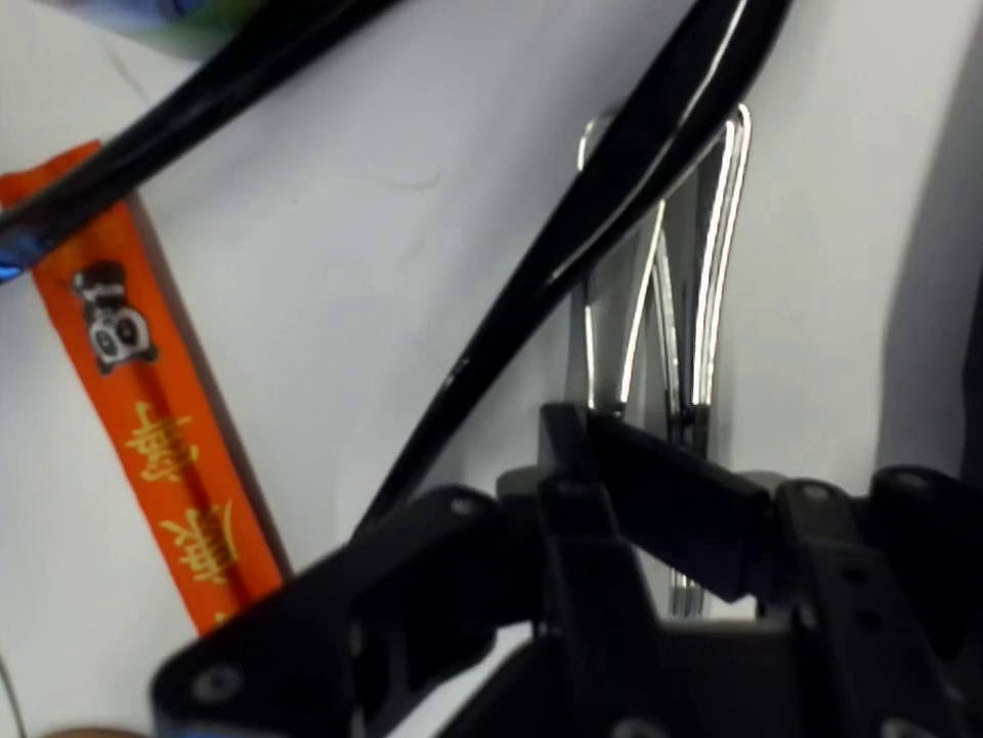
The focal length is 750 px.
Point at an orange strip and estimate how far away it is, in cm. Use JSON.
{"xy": [112, 319], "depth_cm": 16.9}
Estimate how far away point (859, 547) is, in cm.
10.3
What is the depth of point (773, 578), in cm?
9.6
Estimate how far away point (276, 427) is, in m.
0.179
